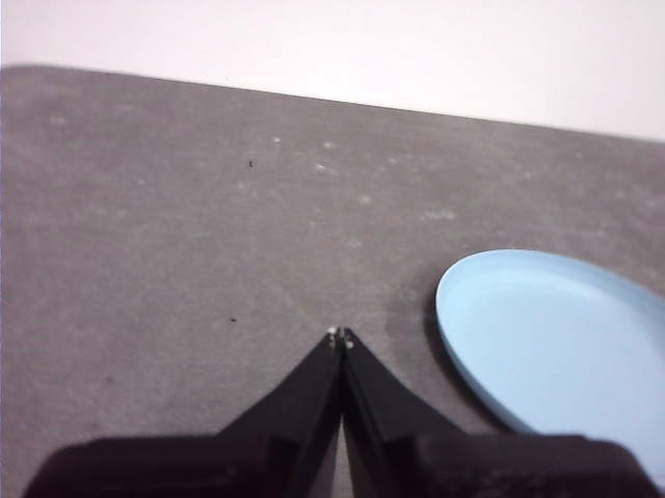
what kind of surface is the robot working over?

dark grey-brown, speckled flat surface

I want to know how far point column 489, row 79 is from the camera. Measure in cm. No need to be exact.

78

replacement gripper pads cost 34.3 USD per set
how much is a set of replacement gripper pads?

34.3 USD

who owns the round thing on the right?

Can't tell who owns it from a photo.

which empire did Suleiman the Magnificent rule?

the Ottoman Empire

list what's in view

light blue plate, dark gripper fingers

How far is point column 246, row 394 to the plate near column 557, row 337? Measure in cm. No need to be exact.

22

